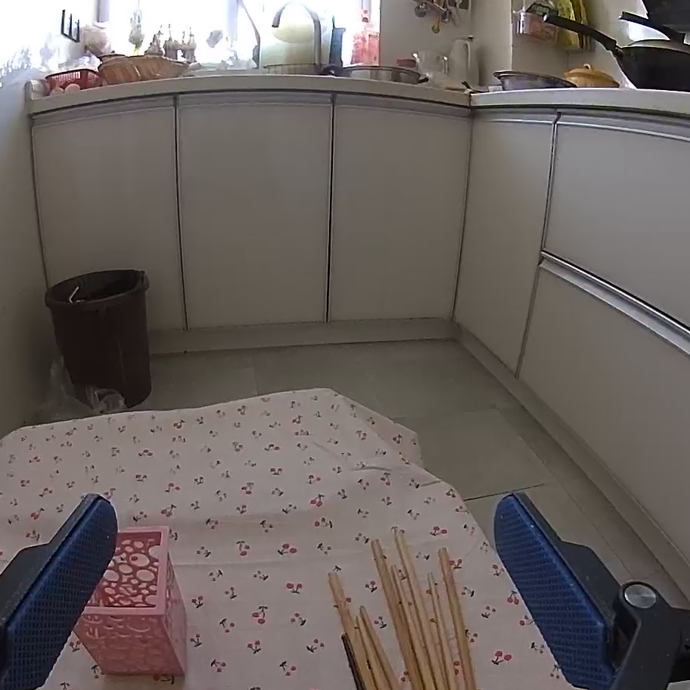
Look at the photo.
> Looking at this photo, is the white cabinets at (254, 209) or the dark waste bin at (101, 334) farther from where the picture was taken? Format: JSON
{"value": "white cabinets"}
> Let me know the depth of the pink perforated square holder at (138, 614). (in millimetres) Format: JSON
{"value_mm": 241}
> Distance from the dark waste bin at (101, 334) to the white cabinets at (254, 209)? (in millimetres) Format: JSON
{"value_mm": 508}
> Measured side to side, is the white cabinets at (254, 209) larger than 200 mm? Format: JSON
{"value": true}
